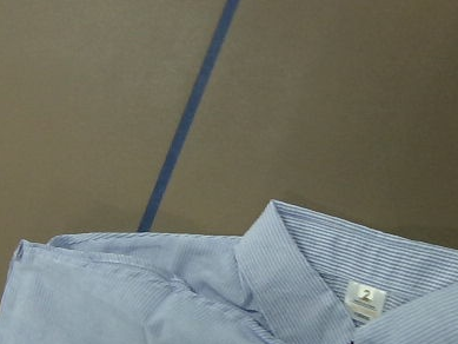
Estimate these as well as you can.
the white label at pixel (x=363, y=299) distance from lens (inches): 13.5
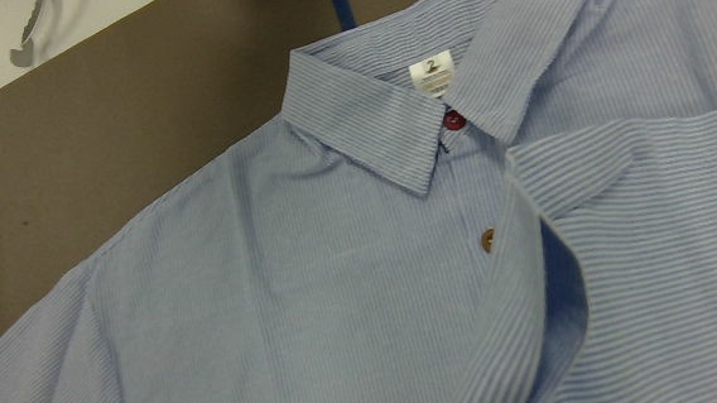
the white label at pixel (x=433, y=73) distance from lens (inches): 13.3
